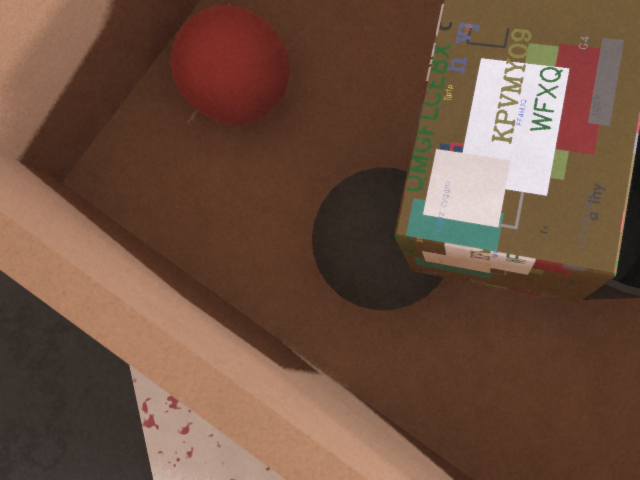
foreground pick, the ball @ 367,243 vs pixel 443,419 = The ball @ 367,243.
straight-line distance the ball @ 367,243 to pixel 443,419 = 0.121m.
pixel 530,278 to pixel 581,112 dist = 0.062m.
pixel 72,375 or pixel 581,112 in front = Pixel 581,112.
